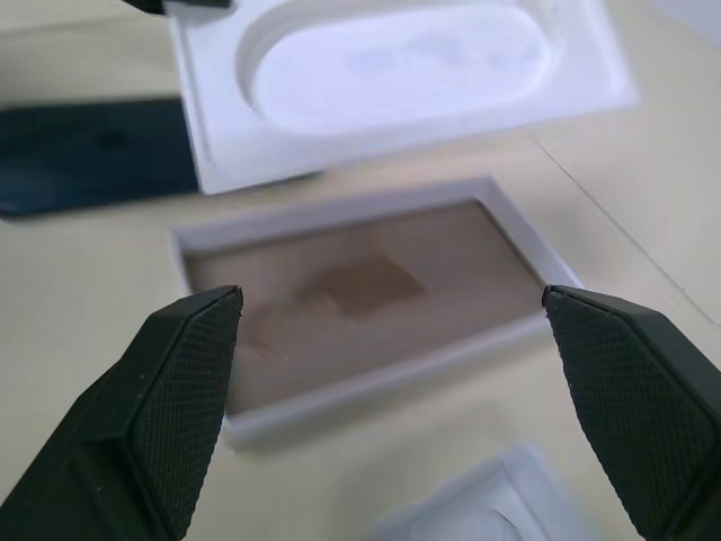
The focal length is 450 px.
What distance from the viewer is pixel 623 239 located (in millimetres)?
260

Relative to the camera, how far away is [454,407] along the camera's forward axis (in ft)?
0.568

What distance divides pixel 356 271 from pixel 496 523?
4.54 inches

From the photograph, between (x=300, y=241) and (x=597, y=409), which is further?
(x=300, y=241)

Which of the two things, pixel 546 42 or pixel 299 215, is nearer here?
pixel 546 42

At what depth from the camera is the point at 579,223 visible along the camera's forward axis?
10.25 inches

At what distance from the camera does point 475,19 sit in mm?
172

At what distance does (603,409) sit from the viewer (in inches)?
3.08

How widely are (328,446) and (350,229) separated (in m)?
0.108

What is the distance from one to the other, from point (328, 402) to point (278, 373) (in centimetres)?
2.2

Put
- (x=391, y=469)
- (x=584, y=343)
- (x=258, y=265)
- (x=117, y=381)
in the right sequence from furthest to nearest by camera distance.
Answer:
(x=258, y=265) > (x=391, y=469) > (x=584, y=343) > (x=117, y=381)

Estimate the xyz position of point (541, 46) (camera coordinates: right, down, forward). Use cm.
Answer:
(7.1, -8.5, 16.7)

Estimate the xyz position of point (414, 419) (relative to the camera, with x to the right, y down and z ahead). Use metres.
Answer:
(0.022, 0.057, 0.168)

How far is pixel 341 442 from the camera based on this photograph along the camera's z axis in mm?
160

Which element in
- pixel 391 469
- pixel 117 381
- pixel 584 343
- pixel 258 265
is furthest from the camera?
pixel 258 265

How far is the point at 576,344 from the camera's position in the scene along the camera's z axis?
0.087 metres

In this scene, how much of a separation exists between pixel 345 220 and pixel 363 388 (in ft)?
0.299

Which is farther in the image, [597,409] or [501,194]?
[501,194]

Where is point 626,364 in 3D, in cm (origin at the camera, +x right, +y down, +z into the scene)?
(4.4, 1.5, 7.1)

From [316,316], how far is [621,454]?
13.4 cm

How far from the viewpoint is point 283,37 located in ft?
0.535

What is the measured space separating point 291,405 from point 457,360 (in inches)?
2.80

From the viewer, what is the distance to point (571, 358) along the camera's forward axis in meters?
0.089
